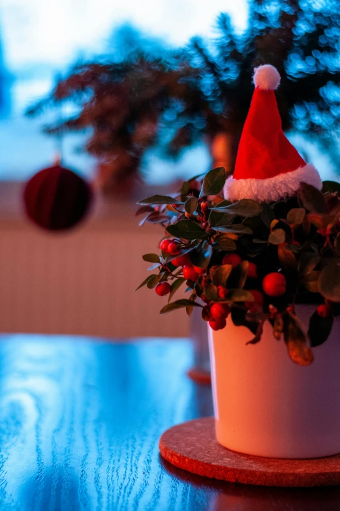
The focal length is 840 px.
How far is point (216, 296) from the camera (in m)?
0.64
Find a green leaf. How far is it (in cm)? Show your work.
Position in the image: (296, 341)
Edges: (285, 312), (305, 365)
Span in the image = √((305 − 285)² + (365 − 312)²) = 57 px
Physical span ≈ 4.1 cm
Depth = focal length × physical span ÷ span in the image = 840 × 4.1 ÷ 57 = 60.4 cm
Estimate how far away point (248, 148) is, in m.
0.72
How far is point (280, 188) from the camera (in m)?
0.69
